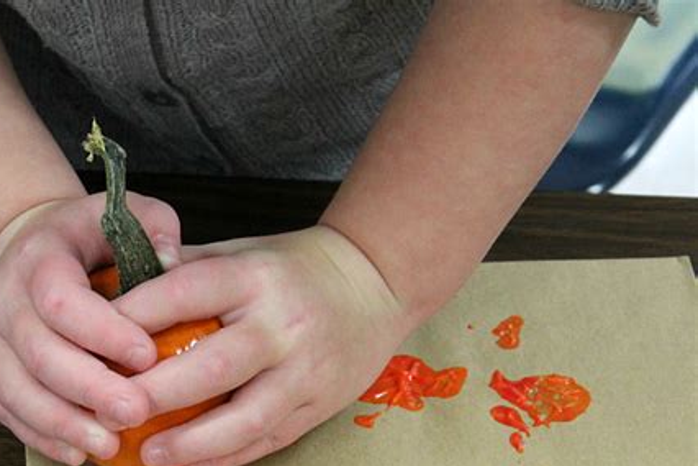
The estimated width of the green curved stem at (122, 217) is ten millimetres.
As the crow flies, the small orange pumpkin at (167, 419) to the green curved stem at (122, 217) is seventy-six millimetres.
